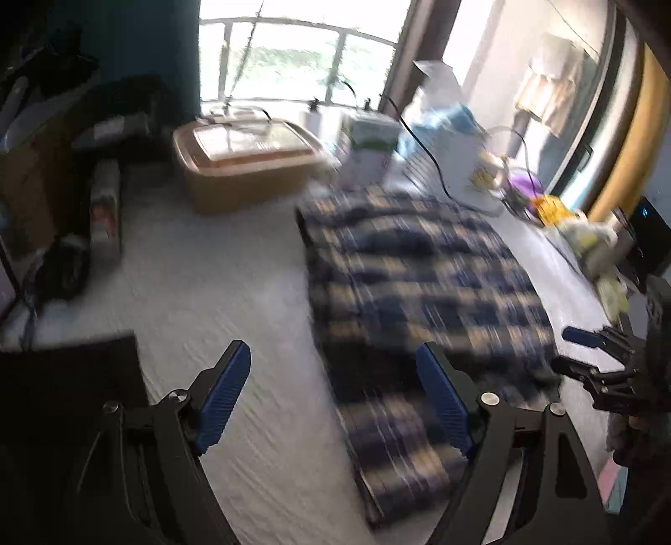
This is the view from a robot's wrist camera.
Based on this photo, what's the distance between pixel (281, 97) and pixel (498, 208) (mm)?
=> 1743 mm
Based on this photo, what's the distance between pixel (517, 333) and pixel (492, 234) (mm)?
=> 140 mm
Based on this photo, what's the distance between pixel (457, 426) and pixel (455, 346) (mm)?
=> 91 mm
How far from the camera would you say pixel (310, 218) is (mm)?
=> 194 mm
